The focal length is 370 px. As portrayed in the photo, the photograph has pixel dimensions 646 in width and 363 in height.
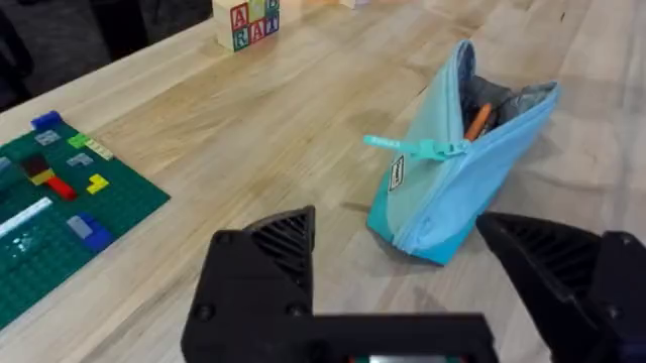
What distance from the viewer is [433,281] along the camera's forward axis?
0.299 m

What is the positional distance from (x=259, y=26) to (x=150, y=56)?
0.476ft

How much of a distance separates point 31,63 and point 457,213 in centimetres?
138.8

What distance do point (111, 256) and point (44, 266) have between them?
0.143 ft

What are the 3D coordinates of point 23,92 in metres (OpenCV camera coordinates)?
(-0.860, -0.269, 1.066)

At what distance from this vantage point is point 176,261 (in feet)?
0.940

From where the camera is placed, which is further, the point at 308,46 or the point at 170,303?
the point at 308,46

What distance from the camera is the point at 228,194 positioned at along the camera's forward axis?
33.4cm

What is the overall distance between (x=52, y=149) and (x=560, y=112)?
573 mm

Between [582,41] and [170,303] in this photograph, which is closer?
[170,303]

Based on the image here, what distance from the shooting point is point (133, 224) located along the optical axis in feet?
0.988

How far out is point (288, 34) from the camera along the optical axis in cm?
52.6

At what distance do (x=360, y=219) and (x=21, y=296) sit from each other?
26.0cm

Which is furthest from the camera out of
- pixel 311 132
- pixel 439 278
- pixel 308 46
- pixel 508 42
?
pixel 508 42

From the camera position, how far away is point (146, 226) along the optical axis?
0.304 metres

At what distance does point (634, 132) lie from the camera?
0.459 metres

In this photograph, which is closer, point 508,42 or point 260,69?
point 260,69

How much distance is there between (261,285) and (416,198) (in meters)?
0.185

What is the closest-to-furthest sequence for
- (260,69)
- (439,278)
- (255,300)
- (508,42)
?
(255,300) → (439,278) → (260,69) → (508,42)

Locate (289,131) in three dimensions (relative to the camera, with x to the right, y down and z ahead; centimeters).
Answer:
(-3.3, -5.7, 39.5)

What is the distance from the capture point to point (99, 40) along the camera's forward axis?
1.944m

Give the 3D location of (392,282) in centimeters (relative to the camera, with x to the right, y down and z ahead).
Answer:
(5.8, 7.9, 29.4)

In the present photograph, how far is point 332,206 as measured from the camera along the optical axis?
337 millimetres
